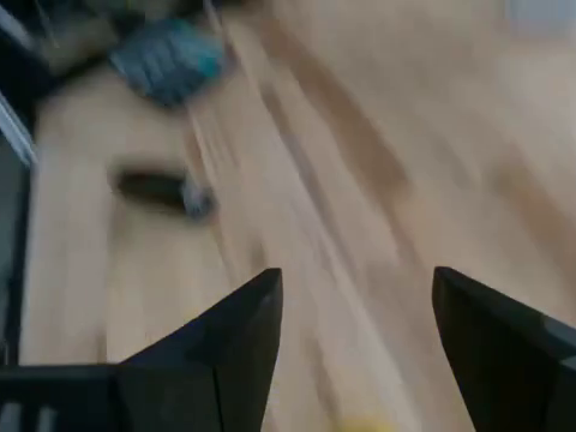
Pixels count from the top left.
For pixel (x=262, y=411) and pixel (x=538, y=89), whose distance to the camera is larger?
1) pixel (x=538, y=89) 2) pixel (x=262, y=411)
1

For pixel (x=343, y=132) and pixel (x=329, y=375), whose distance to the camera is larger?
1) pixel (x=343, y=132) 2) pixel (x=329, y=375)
1

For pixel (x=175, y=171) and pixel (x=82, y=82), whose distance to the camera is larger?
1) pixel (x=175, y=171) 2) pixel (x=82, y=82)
2

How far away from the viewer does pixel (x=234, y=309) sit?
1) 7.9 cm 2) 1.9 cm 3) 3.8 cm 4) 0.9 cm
1

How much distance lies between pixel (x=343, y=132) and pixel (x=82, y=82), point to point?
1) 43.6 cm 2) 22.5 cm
1

